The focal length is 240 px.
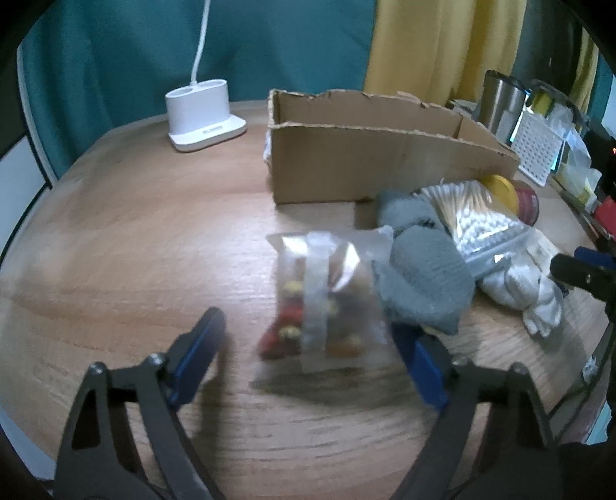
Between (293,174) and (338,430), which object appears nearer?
(338,430)

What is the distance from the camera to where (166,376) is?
6.2cm

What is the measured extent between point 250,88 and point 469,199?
44.8cm

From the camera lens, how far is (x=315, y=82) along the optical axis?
1.311ft

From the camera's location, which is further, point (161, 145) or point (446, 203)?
point (161, 145)

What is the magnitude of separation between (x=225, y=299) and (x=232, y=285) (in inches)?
0.41

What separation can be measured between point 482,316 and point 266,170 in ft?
0.746

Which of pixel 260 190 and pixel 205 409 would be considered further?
pixel 260 190

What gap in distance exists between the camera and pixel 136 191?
0.662 ft

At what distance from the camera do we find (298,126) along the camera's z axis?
13.2cm

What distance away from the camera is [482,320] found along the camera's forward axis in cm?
12.3

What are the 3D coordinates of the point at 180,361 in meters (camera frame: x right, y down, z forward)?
(-0.044, 0.039, 0.068)

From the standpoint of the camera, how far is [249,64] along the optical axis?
0.345 metres

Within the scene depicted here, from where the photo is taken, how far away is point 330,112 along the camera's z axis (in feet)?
0.756

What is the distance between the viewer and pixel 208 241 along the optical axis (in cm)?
16.2

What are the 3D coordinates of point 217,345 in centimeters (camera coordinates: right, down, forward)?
(-4.1, 4.4, 9.7)

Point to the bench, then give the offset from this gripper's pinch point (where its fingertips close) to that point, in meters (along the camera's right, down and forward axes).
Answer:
[135,239], offset (-0.142, -0.044, 0.029)

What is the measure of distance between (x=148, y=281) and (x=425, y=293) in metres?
0.169

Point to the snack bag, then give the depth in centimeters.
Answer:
(323, 300), 9.6 centimeters
